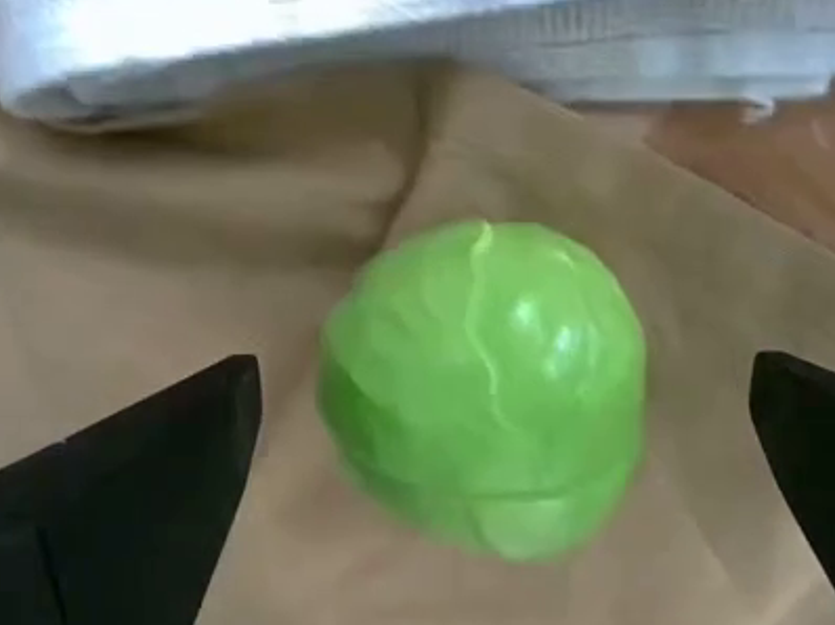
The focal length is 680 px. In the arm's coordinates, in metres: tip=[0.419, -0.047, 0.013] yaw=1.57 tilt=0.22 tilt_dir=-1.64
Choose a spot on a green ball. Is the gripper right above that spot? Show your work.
Green ball: at (485, 359)
Where the gripper would land: (513, 379)
Offset right in the picture ≈ -0.001 m
Offset up in the picture ≈ 0.014 m
Picture right, in the arm's axes = (cos(yaw), sin(yaw)) = (cos(1.57), sin(1.57)) = (0.001, 1.000)
Picture up, in the arm's axes = (-sin(yaw), cos(yaw)) = (-1.000, 0.001)
Move = offset right · picture right + offset up · picture up = -0.001 · (0.001, 1.000) + 0.014 · (-1.000, 0.001) = (-0.014, -0.001) m
Goal = tip + move = (0.419, -0.047) + (-0.014, -0.001) = (0.405, -0.048) m
Length of the move = √((-0.014)² + (-0.001)²) = 0.014 m
Lined up (within 0.02 m)? 0.014 < 0.02, so yes
